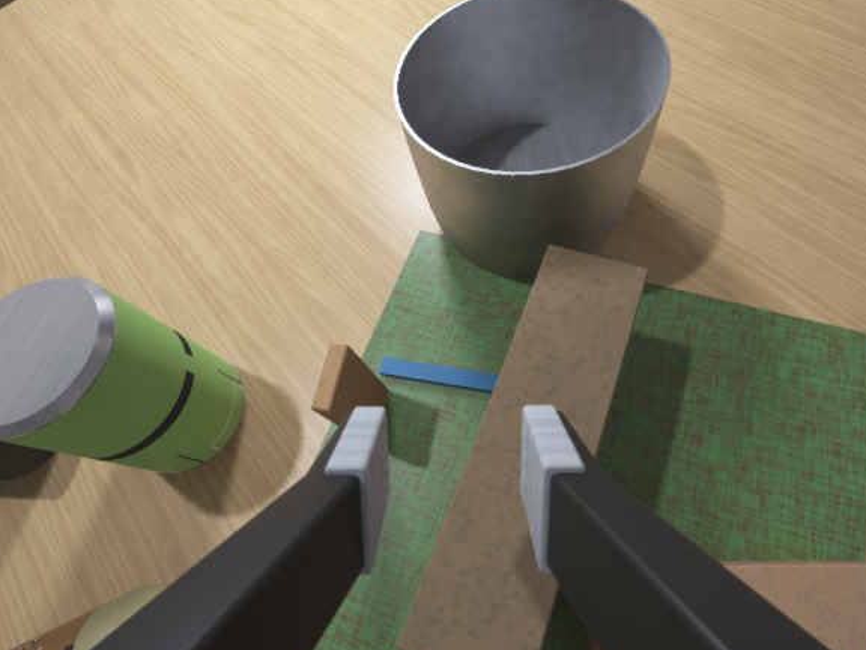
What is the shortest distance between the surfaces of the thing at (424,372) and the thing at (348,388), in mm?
8
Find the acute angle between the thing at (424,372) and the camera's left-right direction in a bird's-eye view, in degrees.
13
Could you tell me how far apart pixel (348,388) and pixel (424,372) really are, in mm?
65
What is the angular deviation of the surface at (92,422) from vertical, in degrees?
0
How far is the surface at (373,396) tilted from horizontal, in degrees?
90
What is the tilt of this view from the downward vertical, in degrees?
27
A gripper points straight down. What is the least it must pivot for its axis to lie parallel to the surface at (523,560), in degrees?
90
